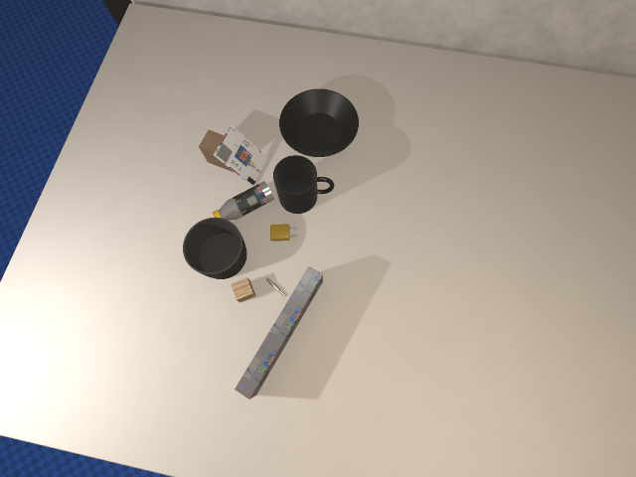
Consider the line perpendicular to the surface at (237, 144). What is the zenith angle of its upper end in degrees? ~53 degrees
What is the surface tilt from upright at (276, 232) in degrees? ~90 degrees
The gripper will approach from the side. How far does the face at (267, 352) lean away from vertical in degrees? ~90 degrees
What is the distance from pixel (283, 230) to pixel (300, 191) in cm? ~10 cm
